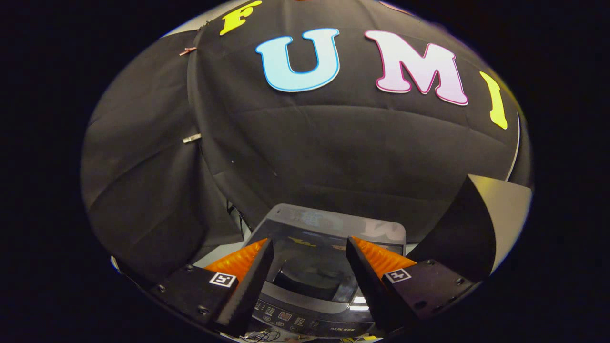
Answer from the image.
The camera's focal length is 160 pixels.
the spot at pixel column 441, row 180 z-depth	18.2 in
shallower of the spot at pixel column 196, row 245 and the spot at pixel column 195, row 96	the spot at pixel column 195, row 96
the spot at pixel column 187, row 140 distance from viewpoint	25.3 in
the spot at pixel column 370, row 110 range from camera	17.3 in
